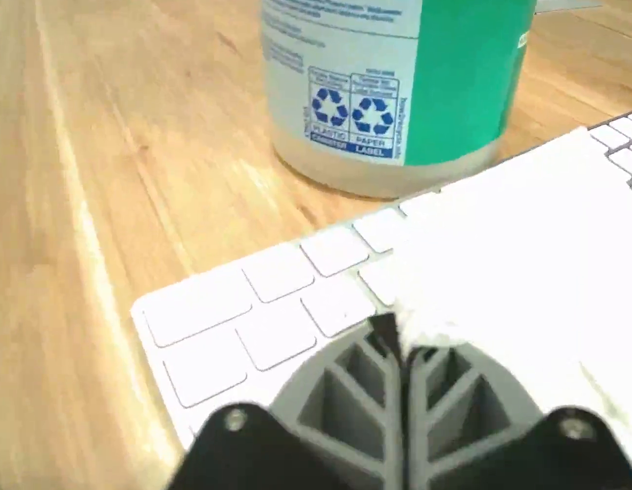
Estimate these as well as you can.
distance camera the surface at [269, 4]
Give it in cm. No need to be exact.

16cm.

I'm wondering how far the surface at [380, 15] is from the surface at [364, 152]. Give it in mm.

49mm.

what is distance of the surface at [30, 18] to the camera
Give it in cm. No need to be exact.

36cm.

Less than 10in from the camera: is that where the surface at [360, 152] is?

Yes.

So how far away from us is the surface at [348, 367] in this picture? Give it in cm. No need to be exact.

11cm.

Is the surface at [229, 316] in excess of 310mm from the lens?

No.

